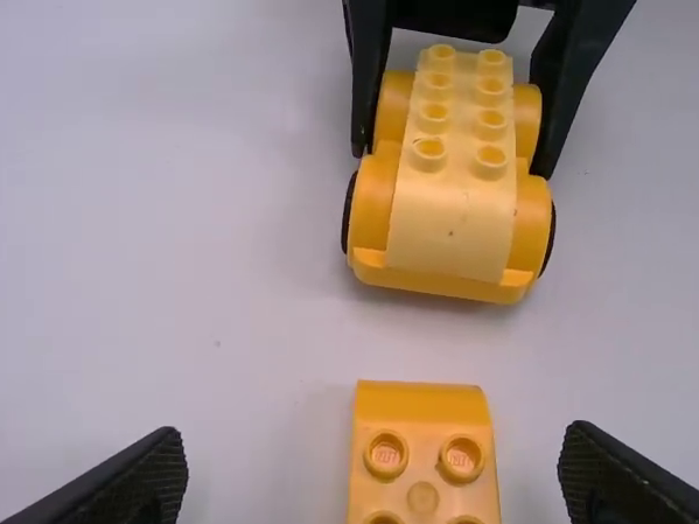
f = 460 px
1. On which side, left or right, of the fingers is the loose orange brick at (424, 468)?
right
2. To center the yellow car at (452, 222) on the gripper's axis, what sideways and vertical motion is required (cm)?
2.1 centimetres to the right / 3.4 centimetres up
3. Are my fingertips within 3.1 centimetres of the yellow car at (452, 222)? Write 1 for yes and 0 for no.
0
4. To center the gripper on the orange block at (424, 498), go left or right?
right
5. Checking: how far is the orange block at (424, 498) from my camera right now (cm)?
9.2 centimetres
